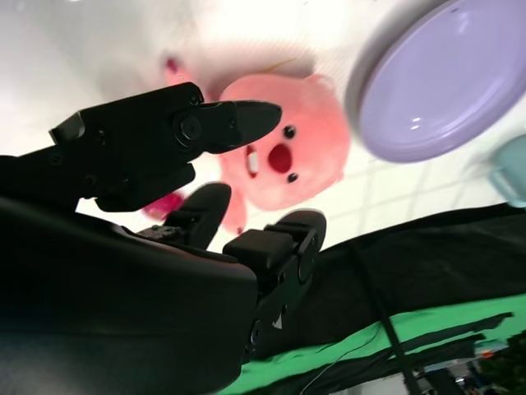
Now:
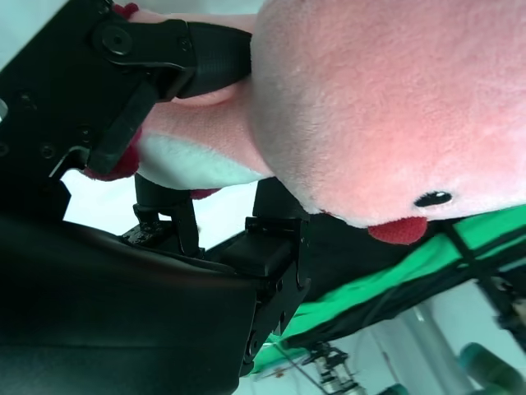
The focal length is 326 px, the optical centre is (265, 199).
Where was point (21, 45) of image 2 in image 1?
hidden
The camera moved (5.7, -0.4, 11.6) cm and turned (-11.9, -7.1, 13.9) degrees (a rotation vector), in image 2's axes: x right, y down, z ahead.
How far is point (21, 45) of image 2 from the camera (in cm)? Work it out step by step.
Match in image 1: hidden, so can't triangulate
Depth by eye ≈ 19.1 cm
